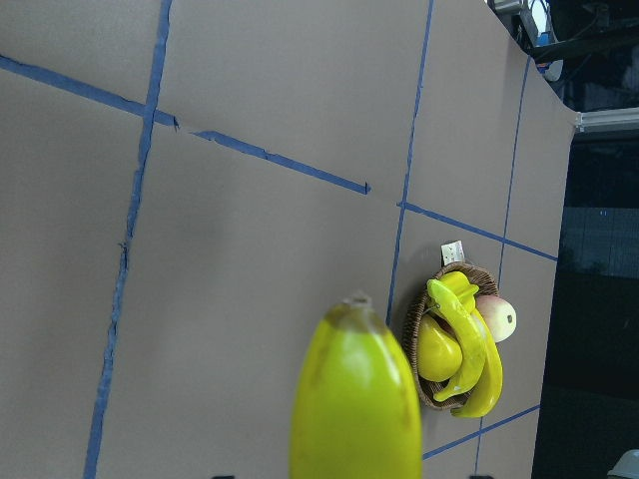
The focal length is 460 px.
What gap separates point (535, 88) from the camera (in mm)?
1048

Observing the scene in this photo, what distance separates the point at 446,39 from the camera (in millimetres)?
729

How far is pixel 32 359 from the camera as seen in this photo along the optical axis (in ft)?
1.071

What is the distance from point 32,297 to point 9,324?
2.2cm

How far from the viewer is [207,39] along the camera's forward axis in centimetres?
41.2

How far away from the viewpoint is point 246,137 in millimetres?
452

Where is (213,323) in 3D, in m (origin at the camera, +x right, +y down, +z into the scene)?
(-0.101, 0.077, 0.439)

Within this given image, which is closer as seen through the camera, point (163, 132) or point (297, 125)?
point (163, 132)

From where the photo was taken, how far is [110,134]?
35.5 centimetres

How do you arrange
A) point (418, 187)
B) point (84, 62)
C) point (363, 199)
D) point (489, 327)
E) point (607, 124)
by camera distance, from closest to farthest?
point (84, 62)
point (363, 199)
point (418, 187)
point (489, 327)
point (607, 124)

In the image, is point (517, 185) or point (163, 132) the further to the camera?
point (517, 185)

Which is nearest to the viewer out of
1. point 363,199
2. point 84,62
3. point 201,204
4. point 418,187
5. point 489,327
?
point 84,62

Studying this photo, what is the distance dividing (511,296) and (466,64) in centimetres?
51.7

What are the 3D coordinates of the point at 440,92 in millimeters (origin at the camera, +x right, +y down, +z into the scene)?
(189, -235, 727)

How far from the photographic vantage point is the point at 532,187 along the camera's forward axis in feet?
3.533

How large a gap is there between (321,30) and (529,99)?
68.9 centimetres

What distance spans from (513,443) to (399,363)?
3.731 ft

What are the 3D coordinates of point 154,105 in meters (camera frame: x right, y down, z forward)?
(-0.136, -0.112, 0.380)

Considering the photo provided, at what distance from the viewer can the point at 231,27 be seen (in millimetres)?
430

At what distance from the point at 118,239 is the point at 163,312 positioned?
76 millimetres

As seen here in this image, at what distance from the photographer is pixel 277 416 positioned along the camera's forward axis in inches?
20.12

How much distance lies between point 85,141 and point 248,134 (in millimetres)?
155
